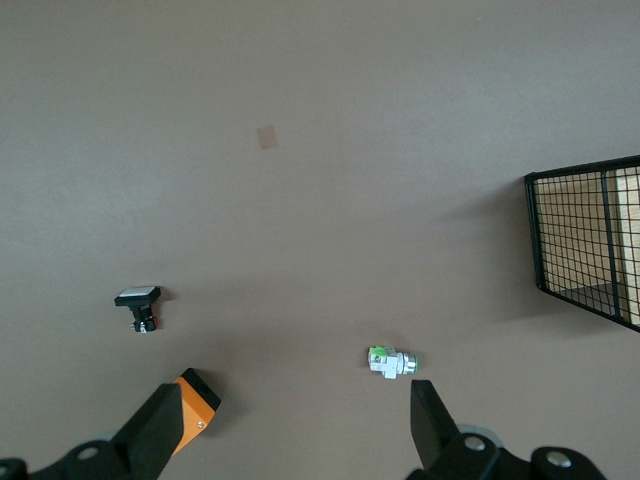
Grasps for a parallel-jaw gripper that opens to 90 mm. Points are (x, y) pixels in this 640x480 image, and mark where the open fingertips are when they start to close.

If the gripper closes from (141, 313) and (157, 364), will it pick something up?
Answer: No

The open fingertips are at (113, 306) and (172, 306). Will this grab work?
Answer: Yes

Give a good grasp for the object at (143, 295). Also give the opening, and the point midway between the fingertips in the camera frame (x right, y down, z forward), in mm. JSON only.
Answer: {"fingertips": [[127, 281], [158, 335]], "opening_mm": 87, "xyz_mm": [-253, 91, 541]}

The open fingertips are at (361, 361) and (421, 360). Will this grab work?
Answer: Yes

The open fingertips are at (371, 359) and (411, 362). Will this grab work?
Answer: No

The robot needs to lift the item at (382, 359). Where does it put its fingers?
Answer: [[383, 379], [394, 339]]

